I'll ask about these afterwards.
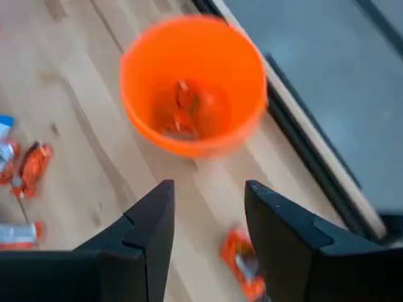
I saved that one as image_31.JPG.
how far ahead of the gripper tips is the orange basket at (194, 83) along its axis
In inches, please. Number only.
11.6
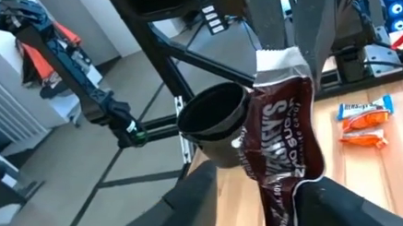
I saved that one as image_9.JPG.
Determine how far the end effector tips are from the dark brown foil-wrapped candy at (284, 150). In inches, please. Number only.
0.7
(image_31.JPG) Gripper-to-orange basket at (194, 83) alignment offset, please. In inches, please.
0.2 left; 0.3 up
